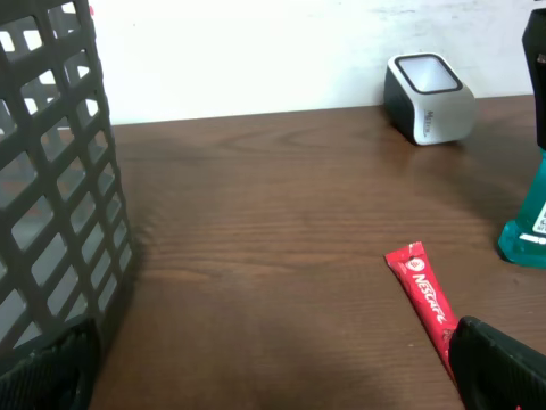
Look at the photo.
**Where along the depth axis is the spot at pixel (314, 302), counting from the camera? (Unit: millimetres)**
299

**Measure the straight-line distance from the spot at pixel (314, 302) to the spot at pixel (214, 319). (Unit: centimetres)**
8.1

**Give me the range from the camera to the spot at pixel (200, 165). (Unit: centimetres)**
47.6

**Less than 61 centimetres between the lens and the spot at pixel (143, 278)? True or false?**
true

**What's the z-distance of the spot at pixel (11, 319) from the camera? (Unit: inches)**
6.5

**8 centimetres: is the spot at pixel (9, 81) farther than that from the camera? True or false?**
true

